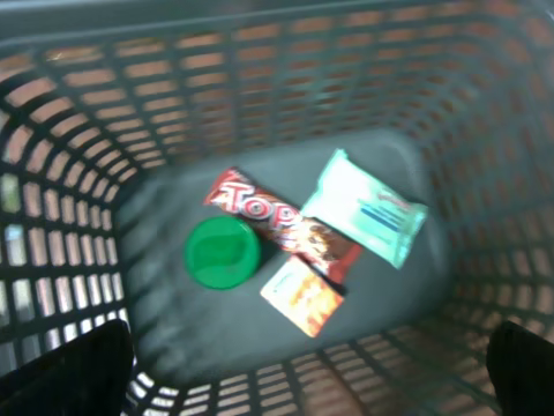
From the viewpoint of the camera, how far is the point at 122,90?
0.805 ft

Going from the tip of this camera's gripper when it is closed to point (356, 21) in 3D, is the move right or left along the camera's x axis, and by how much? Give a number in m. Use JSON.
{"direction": "right", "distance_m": 0.041}

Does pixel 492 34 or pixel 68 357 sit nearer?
pixel 68 357

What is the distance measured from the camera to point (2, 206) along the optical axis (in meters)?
0.230

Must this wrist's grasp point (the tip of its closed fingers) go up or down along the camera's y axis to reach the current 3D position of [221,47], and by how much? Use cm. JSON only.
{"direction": "up", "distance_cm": 12.6}

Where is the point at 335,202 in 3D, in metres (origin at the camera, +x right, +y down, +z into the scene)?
(0.066, -0.006, 0.417)

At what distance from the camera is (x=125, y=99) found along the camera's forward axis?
0.257m

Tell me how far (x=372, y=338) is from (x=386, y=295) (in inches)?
1.97

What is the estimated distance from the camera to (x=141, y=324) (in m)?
0.395

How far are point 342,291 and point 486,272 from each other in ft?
0.496

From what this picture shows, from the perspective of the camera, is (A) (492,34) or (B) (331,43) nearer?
(B) (331,43)

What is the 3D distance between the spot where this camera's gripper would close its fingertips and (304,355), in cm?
32.9

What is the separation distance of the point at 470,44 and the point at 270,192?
0.244 m

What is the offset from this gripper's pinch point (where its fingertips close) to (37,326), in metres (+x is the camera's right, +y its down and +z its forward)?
(-0.156, 0.040, 0.150)

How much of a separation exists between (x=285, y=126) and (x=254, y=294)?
181 millimetres

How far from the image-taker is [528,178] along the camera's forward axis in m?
0.295

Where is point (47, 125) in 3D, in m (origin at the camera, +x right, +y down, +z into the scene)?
(-0.149, -0.054, 0.256)

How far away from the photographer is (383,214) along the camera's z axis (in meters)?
0.420

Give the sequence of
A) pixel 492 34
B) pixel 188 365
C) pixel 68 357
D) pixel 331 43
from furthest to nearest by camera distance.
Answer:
pixel 188 365 → pixel 492 34 → pixel 331 43 → pixel 68 357

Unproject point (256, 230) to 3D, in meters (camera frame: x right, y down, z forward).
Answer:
(-0.021, 0.025, 0.413)

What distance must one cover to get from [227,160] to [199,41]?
0.726 ft

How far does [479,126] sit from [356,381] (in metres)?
0.253

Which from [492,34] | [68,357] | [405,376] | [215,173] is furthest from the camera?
[215,173]

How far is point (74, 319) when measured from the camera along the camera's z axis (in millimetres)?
289

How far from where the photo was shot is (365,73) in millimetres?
289

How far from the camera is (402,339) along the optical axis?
1.232 feet
